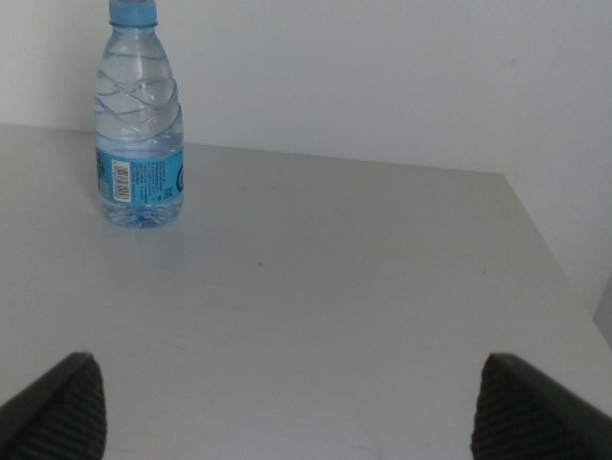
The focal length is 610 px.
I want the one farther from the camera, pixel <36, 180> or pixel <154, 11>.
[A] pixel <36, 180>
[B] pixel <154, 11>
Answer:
A
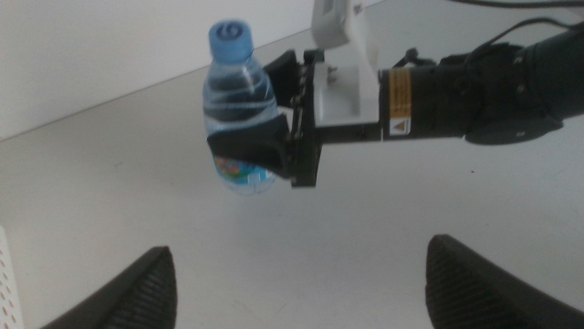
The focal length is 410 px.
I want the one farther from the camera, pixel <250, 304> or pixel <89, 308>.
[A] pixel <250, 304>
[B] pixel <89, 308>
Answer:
A
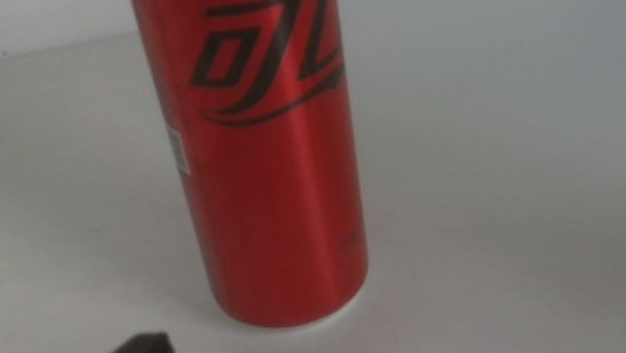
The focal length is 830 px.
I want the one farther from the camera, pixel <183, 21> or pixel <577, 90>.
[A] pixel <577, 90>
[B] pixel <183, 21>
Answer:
A
